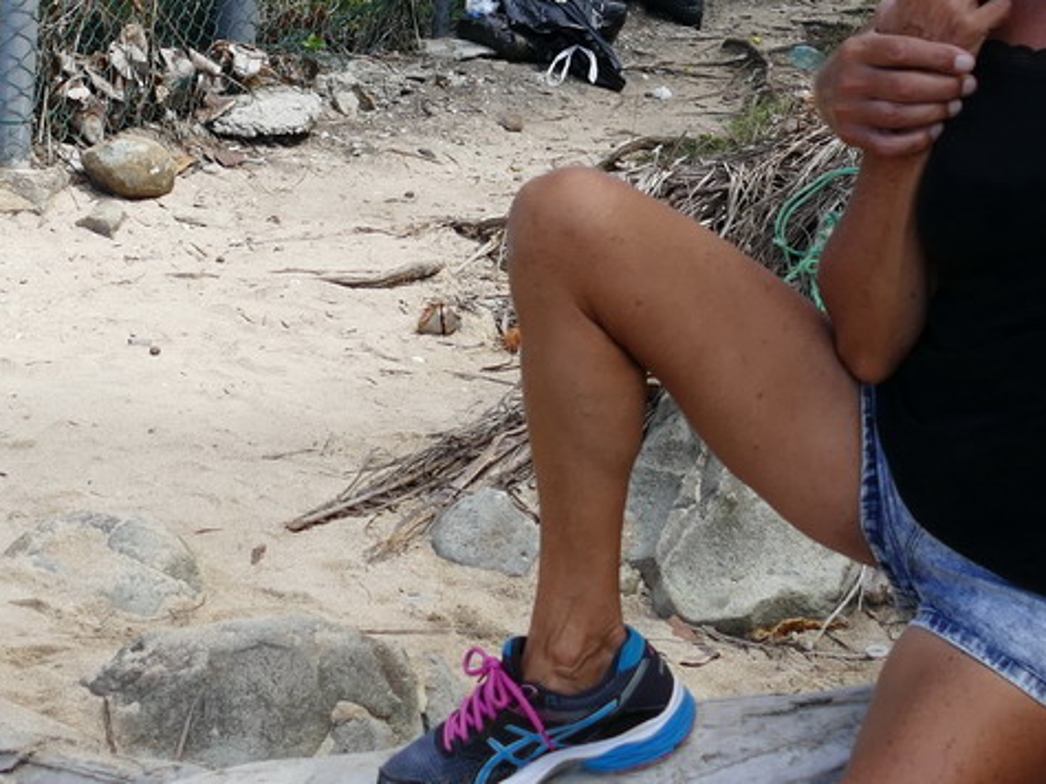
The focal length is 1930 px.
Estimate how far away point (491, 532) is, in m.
4.148
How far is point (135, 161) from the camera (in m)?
6.598
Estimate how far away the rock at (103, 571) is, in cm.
383.8
